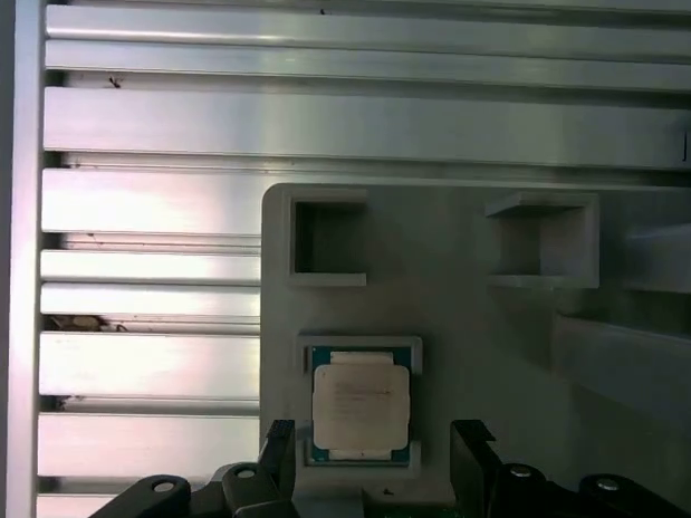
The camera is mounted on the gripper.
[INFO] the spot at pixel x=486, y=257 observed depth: 212 mm
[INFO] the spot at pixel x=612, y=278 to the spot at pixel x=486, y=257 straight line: 64 mm
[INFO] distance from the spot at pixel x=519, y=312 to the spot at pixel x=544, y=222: 44 mm
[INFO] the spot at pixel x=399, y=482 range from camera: 210 mm
